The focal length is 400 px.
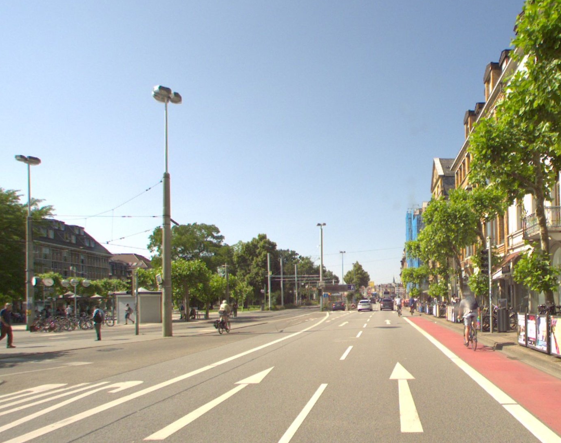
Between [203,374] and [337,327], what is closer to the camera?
[203,374]

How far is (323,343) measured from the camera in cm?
1394

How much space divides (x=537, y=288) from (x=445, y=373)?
637cm

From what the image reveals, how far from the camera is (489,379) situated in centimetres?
612

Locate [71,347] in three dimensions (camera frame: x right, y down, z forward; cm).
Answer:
(-801, 511, 1782)

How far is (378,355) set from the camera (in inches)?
392

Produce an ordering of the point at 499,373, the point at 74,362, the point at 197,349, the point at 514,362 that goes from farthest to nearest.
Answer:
the point at 197,349
the point at 74,362
the point at 514,362
the point at 499,373

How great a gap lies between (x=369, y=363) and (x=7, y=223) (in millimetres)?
53258

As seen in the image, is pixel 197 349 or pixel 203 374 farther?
pixel 197 349

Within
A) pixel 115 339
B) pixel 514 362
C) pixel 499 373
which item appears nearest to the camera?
pixel 499 373

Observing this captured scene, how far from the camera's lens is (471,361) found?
323 inches

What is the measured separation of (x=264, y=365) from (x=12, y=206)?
53.1m

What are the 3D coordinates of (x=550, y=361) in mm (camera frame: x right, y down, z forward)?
(5823, 2919, 7165)

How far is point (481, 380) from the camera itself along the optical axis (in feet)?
20.1

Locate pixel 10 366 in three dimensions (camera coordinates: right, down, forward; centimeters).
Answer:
(-740, 419, 1305)

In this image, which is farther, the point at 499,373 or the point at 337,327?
the point at 337,327

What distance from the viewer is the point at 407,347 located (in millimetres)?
11377

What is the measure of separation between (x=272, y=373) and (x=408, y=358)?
349 cm

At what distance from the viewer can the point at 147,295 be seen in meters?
38.6

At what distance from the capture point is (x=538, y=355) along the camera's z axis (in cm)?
793

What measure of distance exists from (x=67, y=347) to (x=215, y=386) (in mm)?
12672

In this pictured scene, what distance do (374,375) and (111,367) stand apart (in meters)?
7.34

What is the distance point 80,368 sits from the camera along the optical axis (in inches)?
451
